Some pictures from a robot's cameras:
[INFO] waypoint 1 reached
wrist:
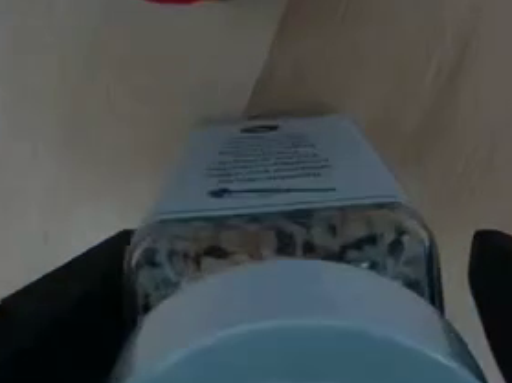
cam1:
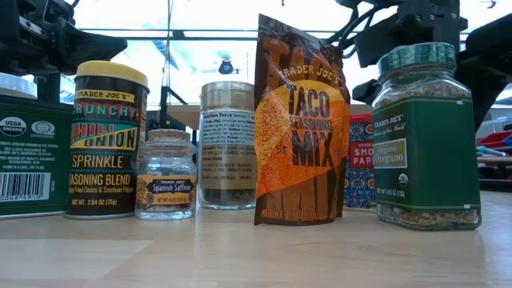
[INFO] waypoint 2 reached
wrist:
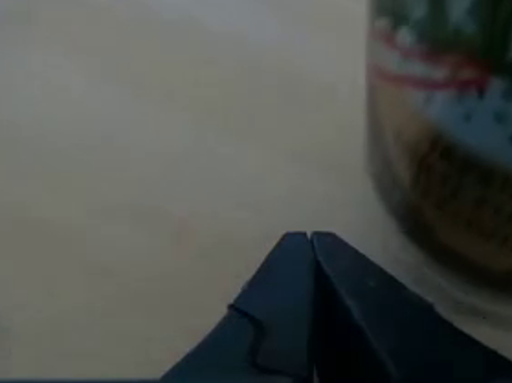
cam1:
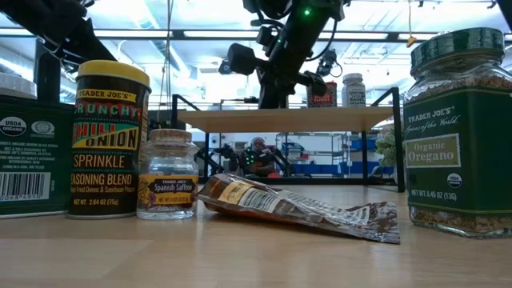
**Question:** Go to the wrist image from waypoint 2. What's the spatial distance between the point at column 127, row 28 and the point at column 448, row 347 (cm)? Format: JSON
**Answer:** {"value_cm": 13}

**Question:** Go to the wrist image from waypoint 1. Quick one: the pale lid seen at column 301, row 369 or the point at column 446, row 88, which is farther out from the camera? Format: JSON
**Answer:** {"value": "point at column 446, row 88"}

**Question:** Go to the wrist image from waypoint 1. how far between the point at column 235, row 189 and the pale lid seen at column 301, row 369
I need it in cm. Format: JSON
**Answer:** {"value_cm": 4}

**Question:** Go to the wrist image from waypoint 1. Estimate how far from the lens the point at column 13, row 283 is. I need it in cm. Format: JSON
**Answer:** {"value_cm": 17}

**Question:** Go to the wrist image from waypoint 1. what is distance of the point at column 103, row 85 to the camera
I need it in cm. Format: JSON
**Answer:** {"value_cm": 15}

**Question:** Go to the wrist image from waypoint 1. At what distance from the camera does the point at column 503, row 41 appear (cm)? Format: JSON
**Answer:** {"value_cm": 15}

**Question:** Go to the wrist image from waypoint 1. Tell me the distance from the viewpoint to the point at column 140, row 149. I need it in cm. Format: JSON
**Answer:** {"value_cm": 16}

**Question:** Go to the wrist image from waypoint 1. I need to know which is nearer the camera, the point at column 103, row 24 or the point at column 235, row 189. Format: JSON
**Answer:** {"value": "point at column 235, row 189"}

